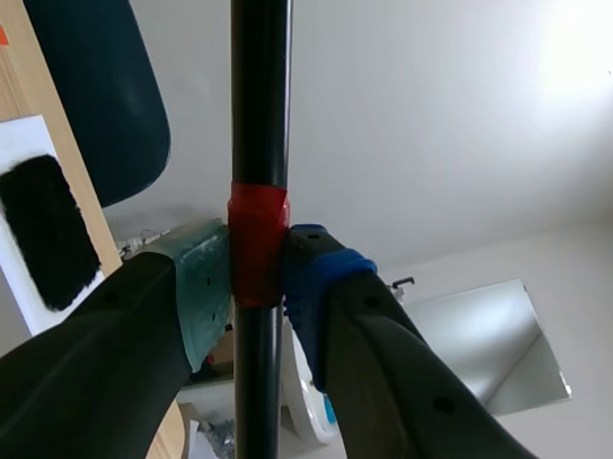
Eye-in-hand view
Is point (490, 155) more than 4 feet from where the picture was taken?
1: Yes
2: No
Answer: 1
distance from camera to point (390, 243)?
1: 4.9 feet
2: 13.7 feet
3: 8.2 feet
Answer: 3
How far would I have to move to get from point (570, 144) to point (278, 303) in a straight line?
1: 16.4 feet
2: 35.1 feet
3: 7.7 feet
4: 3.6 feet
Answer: 3
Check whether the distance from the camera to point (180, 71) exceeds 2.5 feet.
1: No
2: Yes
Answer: 2
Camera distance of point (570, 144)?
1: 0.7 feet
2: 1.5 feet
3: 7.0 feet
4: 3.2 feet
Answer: 3
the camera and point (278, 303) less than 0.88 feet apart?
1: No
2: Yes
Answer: 2
